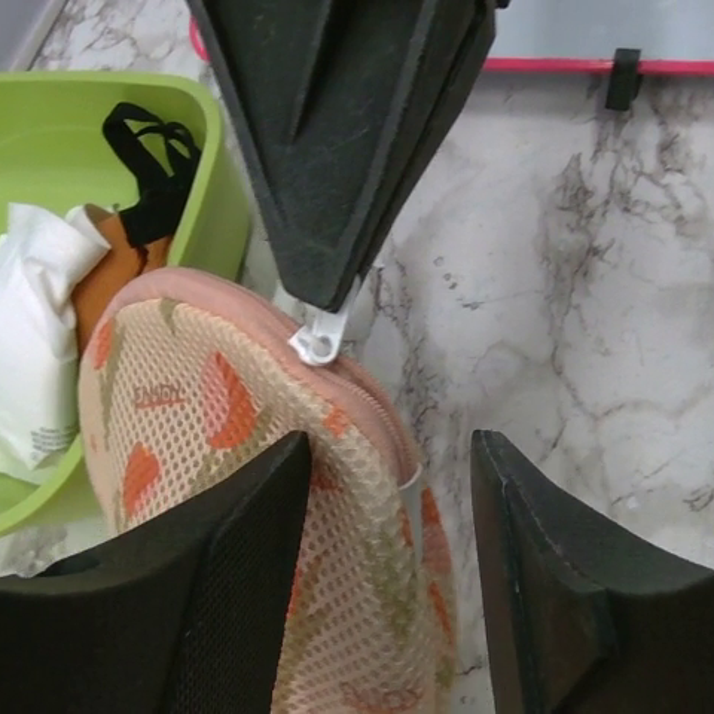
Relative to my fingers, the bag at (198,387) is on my left.
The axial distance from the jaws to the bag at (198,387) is two centimetres.
